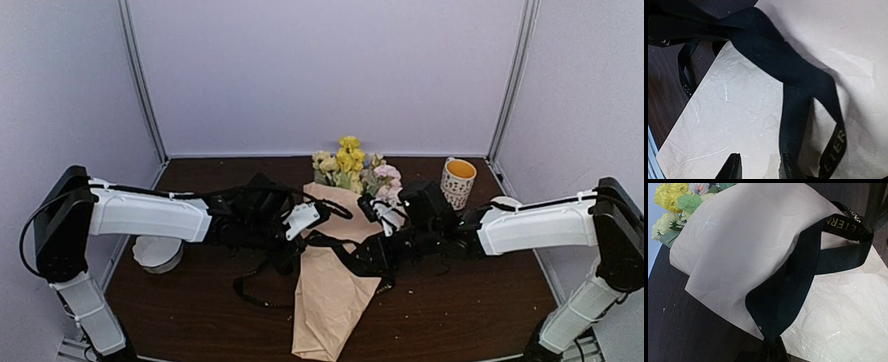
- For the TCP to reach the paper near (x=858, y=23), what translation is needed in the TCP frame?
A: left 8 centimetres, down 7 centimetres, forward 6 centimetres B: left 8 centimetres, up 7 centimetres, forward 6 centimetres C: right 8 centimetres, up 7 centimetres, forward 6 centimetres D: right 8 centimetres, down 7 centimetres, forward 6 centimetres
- C
